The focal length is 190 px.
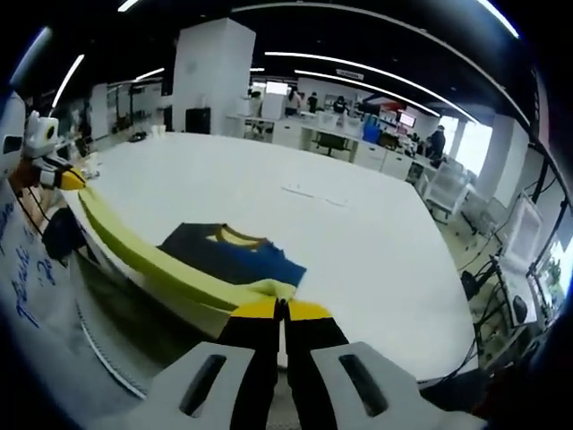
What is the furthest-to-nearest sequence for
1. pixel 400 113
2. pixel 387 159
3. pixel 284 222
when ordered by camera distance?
pixel 400 113 > pixel 387 159 > pixel 284 222

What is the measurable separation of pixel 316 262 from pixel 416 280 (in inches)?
11.69

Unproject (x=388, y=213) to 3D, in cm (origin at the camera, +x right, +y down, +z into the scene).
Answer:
(42.4, -0.9, 68.4)

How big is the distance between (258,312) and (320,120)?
258.1 centimetres

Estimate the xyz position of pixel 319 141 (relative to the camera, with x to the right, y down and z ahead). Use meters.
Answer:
(0.658, -1.364, 3.231)

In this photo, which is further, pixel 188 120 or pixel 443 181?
pixel 188 120

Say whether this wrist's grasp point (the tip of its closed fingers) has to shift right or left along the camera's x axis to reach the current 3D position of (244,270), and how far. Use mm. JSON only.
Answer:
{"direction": "left", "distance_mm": 93}

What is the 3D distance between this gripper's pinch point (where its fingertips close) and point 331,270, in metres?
0.32

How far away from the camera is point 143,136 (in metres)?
1.23

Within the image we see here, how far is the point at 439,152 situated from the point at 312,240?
13.042ft

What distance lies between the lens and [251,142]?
1232 millimetres

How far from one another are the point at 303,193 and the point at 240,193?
238 millimetres

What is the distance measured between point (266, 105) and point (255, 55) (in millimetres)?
4118

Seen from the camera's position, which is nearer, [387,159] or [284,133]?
[387,159]

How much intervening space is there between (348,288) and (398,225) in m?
0.40

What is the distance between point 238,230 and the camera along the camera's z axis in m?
0.50

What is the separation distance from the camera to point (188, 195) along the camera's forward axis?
604mm

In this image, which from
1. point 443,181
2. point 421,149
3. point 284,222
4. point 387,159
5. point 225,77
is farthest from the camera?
point 421,149

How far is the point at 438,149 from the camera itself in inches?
105.18

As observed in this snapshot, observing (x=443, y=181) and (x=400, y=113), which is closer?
(x=443, y=181)

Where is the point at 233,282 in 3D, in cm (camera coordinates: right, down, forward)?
(-10.1, 13.5, 36.0)

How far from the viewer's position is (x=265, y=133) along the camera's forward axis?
12.175 feet

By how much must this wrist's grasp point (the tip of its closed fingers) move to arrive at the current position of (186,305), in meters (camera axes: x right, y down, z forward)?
(-0.193, 0.113, 0.170)

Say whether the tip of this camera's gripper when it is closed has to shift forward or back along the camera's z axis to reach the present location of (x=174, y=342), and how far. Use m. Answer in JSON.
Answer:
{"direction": "forward", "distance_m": 0.106}

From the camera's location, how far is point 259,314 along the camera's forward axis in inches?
3.49

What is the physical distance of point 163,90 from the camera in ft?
7.91

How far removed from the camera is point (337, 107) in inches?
193.59
